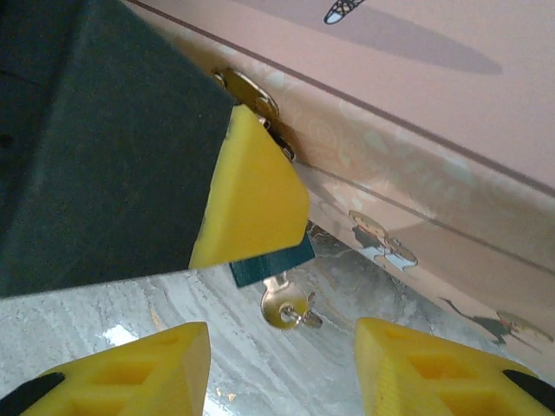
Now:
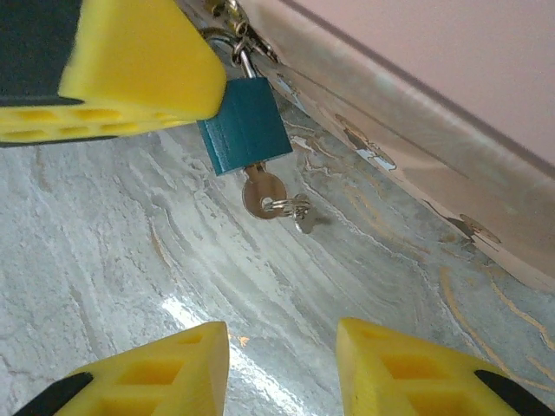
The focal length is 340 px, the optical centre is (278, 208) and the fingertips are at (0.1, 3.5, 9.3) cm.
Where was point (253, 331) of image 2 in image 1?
[239, 389]
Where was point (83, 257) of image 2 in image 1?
[84, 330]
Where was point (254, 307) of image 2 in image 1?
[239, 370]
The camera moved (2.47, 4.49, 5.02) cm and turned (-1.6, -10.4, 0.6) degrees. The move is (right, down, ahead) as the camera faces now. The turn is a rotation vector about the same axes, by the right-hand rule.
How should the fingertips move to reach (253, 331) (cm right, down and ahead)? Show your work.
Same point in image 1: (239, 389)
Lens distortion: small
Without the rotation = (239, 389) rotated by (1.6, 10.4, -0.6) degrees = (303, 376)
Disparity in x = 303 - 253 = 50 px
Pixels from centre = 303 - 278 = 25 px
Depth = (focal length · move right - pixels from centre · move ahead) / disparity = (340 · 2.47 - 25 · 5.02) / 50 = (839.8 - 125.5) / 50 = 714.3 / 50 = 14.3 cm
Right of the camera = (x - centre x) · depth / focal length = (253 - 278) · 14.3 / 340 = -1.1 cm
Down from the camera = (y - centre y) · depth / focal length = (331 - 208) · 14.3 / 340 = 5.2 cm
Offset = (right, down, depth) - fingertips = (-1.1, 5.2, 14.3) - (0.1, 3.5, 9.3) = (-1.2, 1.7, 5.0) cm
Between the fingers? no
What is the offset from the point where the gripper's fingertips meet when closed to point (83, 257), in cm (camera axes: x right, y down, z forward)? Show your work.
Same point in image 1: (84, 330)
Lens distortion: small
Without the rotation = (84, 330) rotated by (1.6, 10.4, -0.6) degrees = (161, 312)
Disparity in x = 161 - 83 = 78 px
Pixels from centre = 161 - 278 = -117 px
Depth = (focal length · move right - pixels from centre · move ahead) / disparity = (340 · 2.47 - (-117) · 5.02) / 78 = (839.8 - (-587.34)) / 78 = 1427.14 / 78 = 18.3 cm
Right of the camera = (x - centre x) · depth / focal length = (83 - 278) · 18.3 / 340 = -10.5 cm
Down from the camera = (y - centre y) · depth / focal length = (257 - 208) · 18.3 / 340 = 2.6 cm
Offset = (right, down, depth) - fingertips = (-10.5, 2.6, 18.3) - (0.1, 3.5, 9.3) = (-10.6, -0.9, 9.0) cm
Between the fingers? no
